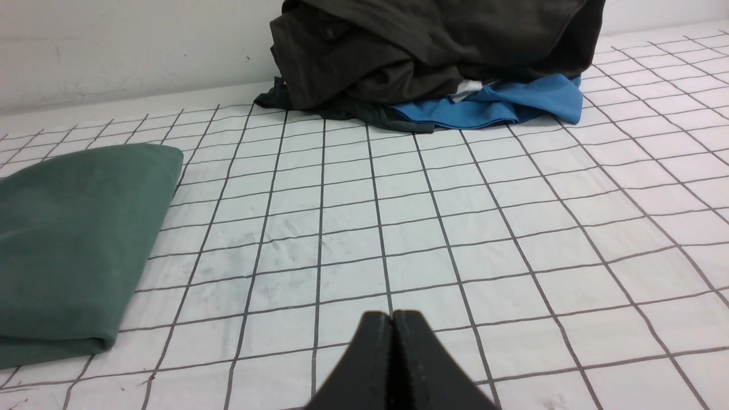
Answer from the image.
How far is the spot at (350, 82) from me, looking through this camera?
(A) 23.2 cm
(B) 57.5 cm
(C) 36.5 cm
(B) 57.5 cm
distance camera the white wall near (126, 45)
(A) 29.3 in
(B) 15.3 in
(A) 29.3 in
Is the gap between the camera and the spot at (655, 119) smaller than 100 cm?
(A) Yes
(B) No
(A) Yes
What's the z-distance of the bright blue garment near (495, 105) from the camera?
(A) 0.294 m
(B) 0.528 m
(B) 0.528 m
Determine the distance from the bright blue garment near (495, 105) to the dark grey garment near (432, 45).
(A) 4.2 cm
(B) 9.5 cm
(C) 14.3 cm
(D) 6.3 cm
(B) 9.5 cm
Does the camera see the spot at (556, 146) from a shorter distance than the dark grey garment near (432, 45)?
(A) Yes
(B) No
(A) Yes
